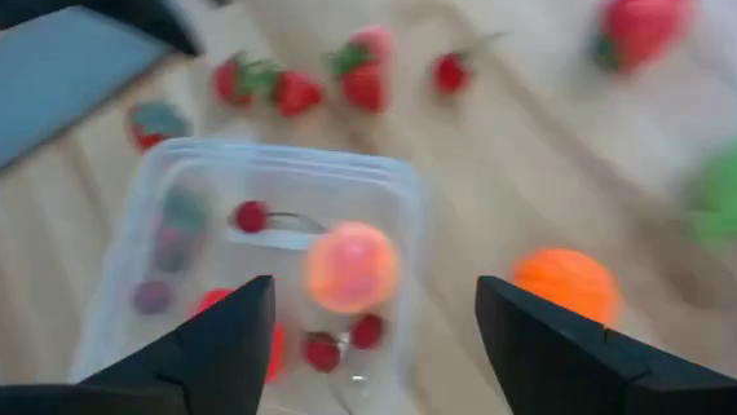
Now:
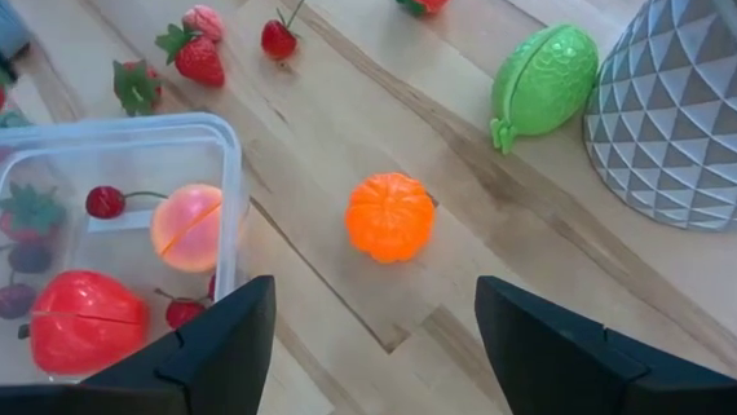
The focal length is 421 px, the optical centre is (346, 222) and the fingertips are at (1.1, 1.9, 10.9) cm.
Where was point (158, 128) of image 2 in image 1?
[332, 163]
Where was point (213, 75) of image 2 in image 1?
[379, 102]
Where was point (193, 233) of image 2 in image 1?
[353, 278]
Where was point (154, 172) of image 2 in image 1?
[308, 197]
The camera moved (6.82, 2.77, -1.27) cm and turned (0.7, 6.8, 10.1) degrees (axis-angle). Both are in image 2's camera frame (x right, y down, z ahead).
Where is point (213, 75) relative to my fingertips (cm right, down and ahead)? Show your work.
Match in image 1: (379, 102)
Lens distortion: small
Corrected for the turn = (379, 102) rotated by (-0.7, -6.8, -10.1) degrees = (308, 108)
Parallax in x = 308 − 213 = 95 px
Pixels from centre = 308 − 346 = -38 px
Depth = (focal length × move right − pixels from centre × move ahead) ÷ parallax = (421 × 6.82 − (-38) × (-1.27)) ÷ 95 = (2871.22 − 48.26) ÷ 95 = 2822.96 ÷ 95 = 29.7 cm
Right of the camera ≈ -9.5 cm
Down from the camera ≈ -10.5 cm
From the fingertips = (right, down, depth) − fingertips = (-9.5, -10.5, 29.7) − (1.1, 1.9, 10.9) = (-10.6, -12.4, 18.8) cm
Between the fingers? no
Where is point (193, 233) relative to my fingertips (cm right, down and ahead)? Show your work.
Match in image 1: (353, 278)
Lens distortion: small
Corrected for the turn = (353, 278) rotated by (-0.7, -6.8, -10.1) degrees = (313, 286)
Parallax in x = 313 − 193 = 120 px
Pixels from centre = 313 − 346 = -33 px
Depth = (focal length × move right − pixels from centre × move ahead) ÷ parallax = (421 × 6.82 − (-33) × (-1.27)) ÷ 120 = (2871.22 − 41.91) ÷ 120 = 2829.31 ÷ 120 = 23.6 cm
Right of the camera = (x − centre x) × depth ÷ focal length = (193 − 346) × 23.6 ÷ 421 = -8.6 cm
Down from the camera = (y − centre y) × depth ÷ focal length = (233 − 222) × 23.6 ÷ 421 = 0.6 cm
From the fingertips = (right, down, depth) − fingertips = (-8.6, 0.6, 23.6) − (1.1, 1.9, 10.9) = (-9.7, -1.3, 12.7) cm
Between the fingers? no
